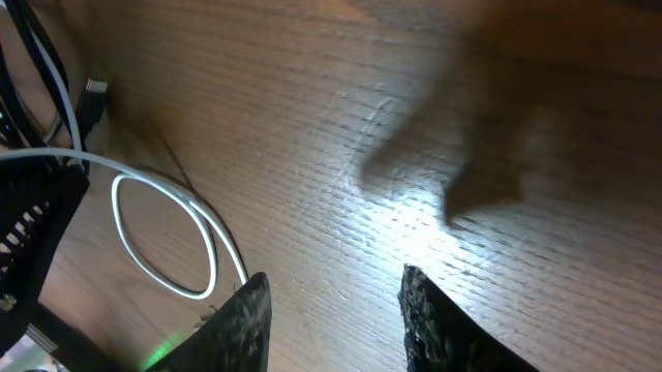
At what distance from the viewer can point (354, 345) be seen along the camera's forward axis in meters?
0.15

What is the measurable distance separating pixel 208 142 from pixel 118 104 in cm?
5.9

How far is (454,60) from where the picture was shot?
0.279 feet

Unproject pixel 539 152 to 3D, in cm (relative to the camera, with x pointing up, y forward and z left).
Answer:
(0.8, 8.5, -5.4)

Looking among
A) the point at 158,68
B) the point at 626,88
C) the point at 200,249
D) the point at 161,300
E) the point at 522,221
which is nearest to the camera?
the point at 626,88

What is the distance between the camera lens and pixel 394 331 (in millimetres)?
71

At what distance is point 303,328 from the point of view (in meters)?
0.17

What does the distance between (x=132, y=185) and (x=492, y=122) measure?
0.18 m

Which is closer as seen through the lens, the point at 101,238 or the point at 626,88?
the point at 626,88

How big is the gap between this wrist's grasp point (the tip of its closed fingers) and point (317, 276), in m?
0.05

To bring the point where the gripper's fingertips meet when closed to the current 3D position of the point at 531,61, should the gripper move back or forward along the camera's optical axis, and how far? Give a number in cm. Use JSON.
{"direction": "back", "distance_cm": 1.7}

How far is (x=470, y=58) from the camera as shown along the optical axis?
83 millimetres

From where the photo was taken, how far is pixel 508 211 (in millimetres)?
94

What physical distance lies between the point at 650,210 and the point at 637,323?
35 millimetres

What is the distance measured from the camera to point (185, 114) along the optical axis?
14.1 centimetres

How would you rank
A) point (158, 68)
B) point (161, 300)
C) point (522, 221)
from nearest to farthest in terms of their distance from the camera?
point (522, 221) → point (158, 68) → point (161, 300)

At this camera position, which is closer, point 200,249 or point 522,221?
point 522,221

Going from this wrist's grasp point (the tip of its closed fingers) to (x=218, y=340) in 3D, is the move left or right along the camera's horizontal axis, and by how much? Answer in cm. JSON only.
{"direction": "left", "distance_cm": 2.1}

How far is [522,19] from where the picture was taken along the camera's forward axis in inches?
2.94

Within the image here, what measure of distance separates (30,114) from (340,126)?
0.720 feet

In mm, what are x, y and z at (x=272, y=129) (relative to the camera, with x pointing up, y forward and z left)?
(20, 122, 20)

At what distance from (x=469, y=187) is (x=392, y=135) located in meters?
0.03

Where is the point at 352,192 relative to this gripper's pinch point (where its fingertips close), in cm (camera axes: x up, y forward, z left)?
(3.2, 2.3, -0.9)

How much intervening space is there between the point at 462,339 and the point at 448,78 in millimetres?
62

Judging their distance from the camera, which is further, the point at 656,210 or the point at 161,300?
the point at 161,300

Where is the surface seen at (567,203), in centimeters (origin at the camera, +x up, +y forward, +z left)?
(-0.5, 8.6, -6.2)

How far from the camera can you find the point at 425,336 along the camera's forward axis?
7.6 cm
